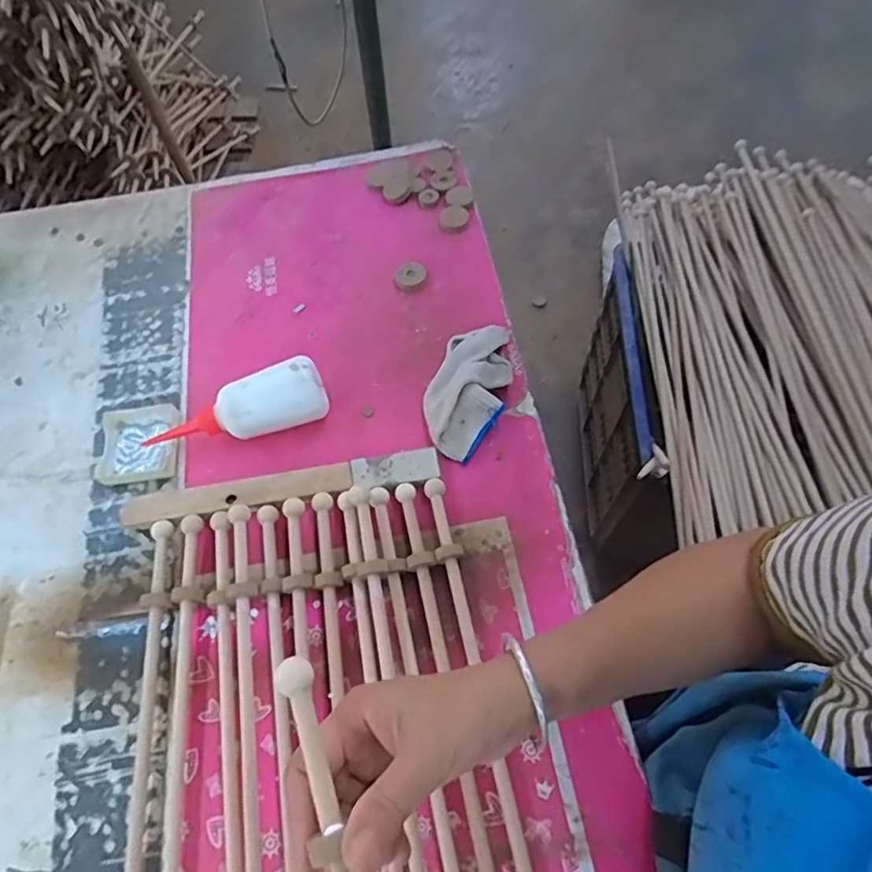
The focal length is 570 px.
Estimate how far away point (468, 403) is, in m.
0.546
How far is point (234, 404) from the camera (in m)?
0.528
